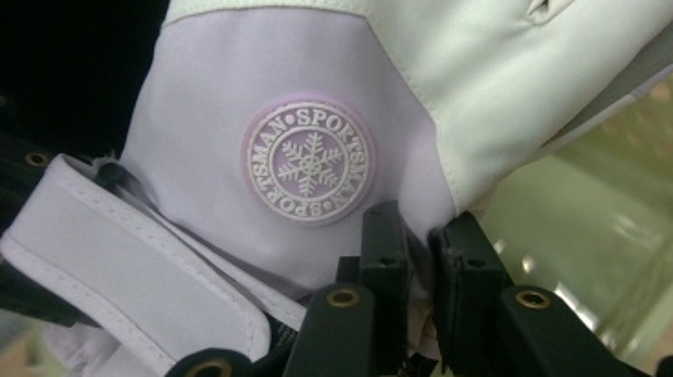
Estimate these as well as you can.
> Range to the round snowflake badge, in millimeters?
Roughly 91 mm
> Do you know how wide the round snowflake badge is, in millimeters?
Roughly 28 mm
> The glove is how far from the camera, in millimeters?
Roughly 92 mm
> Calculate the distance from the round snowflake badge located at (310, 158) to the glove located at (373, 101). (in millimeters)
Roughly 19 mm
